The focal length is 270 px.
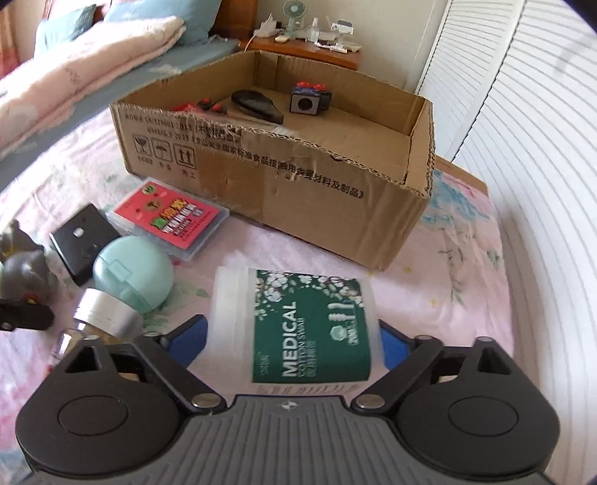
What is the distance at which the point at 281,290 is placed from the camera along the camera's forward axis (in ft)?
0.438

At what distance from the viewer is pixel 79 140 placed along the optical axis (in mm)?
263

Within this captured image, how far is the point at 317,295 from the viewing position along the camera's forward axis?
135mm

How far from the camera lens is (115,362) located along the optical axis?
0.233ft

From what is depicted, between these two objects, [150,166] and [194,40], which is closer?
[150,166]

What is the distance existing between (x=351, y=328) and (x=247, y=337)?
0.160ft

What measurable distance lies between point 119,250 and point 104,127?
24.9 cm

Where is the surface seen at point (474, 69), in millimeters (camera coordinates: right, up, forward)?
(538, 541, 534)

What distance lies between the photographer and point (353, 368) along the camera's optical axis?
117 mm

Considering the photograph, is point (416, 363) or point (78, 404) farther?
point (416, 363)

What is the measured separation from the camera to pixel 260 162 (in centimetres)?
16.3

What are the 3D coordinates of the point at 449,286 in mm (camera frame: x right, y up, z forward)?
(130, -25, 198)

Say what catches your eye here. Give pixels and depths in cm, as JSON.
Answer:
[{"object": "nightstand clutter", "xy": [317, 31], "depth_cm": 92.1}]

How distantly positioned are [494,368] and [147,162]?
0.260 metres

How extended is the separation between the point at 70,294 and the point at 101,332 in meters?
0.076

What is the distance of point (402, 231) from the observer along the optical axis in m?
0.156

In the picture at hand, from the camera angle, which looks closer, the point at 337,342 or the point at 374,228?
the point at 337,342

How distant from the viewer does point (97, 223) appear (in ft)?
0.595
